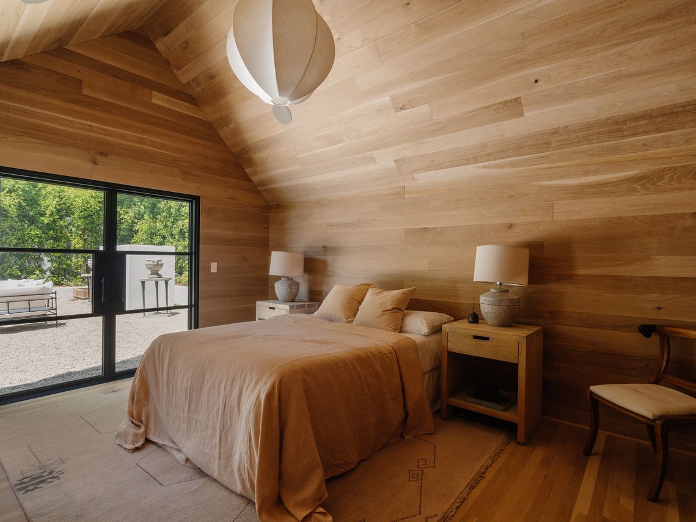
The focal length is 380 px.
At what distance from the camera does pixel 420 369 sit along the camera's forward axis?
2.56 m

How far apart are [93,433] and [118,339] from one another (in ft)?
4.29

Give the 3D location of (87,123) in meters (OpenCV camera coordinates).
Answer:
(-2.26, -1.19, 3.30)

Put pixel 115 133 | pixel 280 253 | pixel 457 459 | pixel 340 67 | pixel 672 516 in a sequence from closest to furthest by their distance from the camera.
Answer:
pixel 672 516 < pixel 457 459 < pixel 340 67 < pixel 115 133 < pixel 280 253

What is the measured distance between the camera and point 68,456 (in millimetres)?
2192

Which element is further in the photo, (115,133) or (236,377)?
(115,133)

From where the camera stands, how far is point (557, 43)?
213 cm

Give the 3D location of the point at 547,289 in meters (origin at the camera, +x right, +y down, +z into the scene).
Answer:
(1.48, 0.21, 2.80)

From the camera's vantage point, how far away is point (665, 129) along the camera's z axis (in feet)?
7.27

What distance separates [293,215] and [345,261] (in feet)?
3.31

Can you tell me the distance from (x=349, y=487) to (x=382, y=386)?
1.88 feet

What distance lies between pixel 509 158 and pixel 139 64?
339 cm

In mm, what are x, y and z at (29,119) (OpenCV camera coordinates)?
(-2518, -1117, 3014)

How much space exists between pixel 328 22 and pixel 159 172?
2.26 meters

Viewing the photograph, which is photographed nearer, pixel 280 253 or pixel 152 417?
pixel 152 417

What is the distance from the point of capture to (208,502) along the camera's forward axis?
1.79m

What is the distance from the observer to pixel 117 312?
3602 mm

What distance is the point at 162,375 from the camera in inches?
93.7

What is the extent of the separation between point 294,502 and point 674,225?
105 inches

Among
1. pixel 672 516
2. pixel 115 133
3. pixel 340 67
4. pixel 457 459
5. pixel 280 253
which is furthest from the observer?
pixel 280 253

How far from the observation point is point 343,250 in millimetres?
4176

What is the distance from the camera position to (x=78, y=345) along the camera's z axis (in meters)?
3.41

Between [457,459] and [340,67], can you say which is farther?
[340,67]
